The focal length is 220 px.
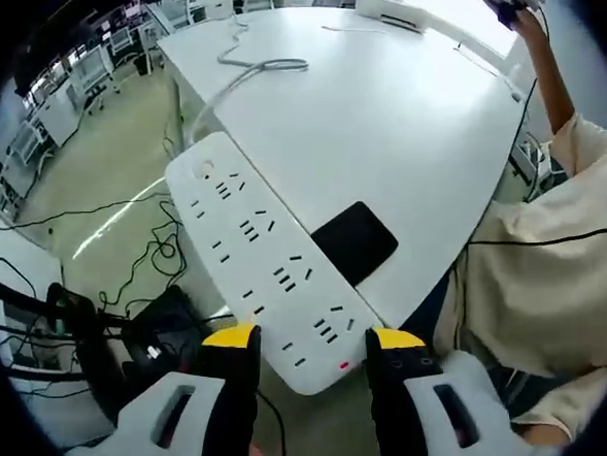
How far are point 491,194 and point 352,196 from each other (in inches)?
7.79

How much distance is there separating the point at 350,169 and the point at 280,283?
12.0 centimetres

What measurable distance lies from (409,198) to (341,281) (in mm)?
107

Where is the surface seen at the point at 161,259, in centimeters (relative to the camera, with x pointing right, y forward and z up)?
(-68.6, 87.2, -15.0)

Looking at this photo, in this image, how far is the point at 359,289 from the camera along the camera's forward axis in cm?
14.8

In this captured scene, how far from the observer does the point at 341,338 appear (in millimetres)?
120

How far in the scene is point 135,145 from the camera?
1214 millimetres

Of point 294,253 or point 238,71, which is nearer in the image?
point 294,253

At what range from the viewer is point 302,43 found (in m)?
0.355

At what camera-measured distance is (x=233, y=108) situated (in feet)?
0.743

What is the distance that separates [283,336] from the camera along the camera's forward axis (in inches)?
4.79

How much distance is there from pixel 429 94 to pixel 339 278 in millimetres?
372

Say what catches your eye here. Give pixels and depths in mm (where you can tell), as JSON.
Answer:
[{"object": "white worktop", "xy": [398, 115], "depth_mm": 239}, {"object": "long white power strip", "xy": [264, 259], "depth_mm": 140}, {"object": "pale shirt", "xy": [542, 280]}, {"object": "flat black rectangle", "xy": [355, 240], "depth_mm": 161}]

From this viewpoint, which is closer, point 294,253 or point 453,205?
point 294,253

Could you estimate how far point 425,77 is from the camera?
0.327 meters

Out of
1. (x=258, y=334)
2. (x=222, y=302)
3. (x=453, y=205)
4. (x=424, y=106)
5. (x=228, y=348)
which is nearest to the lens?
(x=228, y=348)

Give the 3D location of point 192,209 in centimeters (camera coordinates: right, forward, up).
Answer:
(-8.9, 15.6, 1.4)

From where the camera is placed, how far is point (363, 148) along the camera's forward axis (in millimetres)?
204
